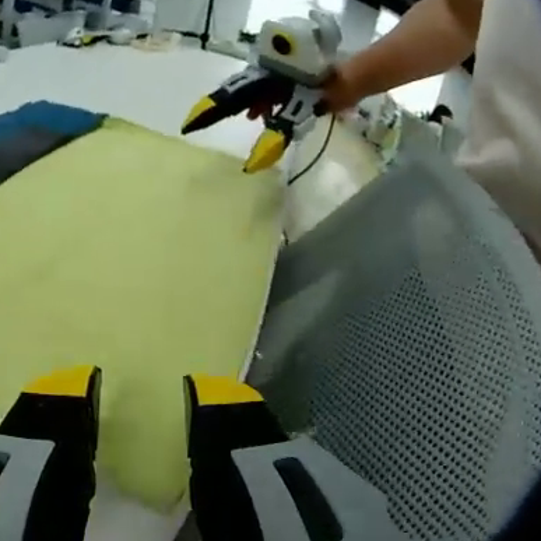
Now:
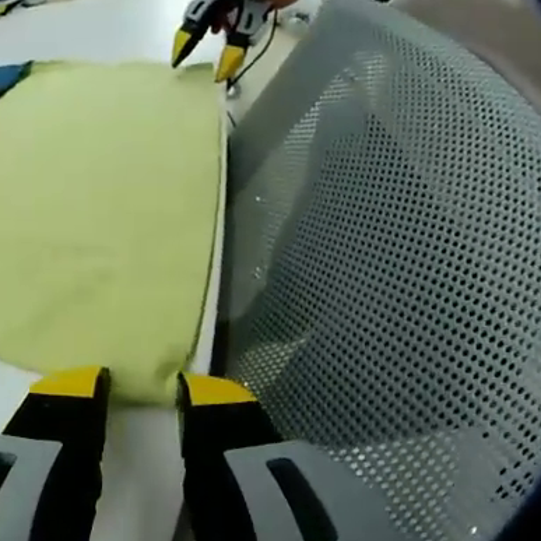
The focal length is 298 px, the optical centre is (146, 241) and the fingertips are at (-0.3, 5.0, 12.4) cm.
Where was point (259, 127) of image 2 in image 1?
[311, 257]
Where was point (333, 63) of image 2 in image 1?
[399, 214]
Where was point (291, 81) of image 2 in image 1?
[355, 223]
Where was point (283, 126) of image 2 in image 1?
[335, 264]
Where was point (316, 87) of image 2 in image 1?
[378, 235]
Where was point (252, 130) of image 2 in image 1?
[303, 258]
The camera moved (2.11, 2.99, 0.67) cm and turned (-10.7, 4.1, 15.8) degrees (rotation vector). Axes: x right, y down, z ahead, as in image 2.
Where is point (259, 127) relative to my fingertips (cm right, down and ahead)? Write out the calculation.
Match in image 1: (311, 257)
Lens distortion: too large to triangulate
Estimated depth ≈ 21.1 cm
Right of the camera ≈ 8.9 cm
Down from the camera ≈ -9.0 cm
Offset = (right, down, depth) − fingertips = (8.9, -9.0, 21.1) − (-0.3, 5.0, 12.4) = (9.2, -14.0, 8.7) cm
Would the fingertips close on that exact spot? no
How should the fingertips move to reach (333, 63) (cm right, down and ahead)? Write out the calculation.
Match in image 1: (399, 214)
Lens distortion: too large to triangulate
Estimated depth ≈ 13.6 cm
Right of the camera ≈ 11.9 cm
Down from the camera ≈ -11.3 cm
Offset = (right, down, depth) − fingertips = (11.9, -11.3, 13.6) − (-0.3, 5.0, 12.4) = (12.2, -16.3, 1.2) cm
Would the fingertips close on that exact spot? no
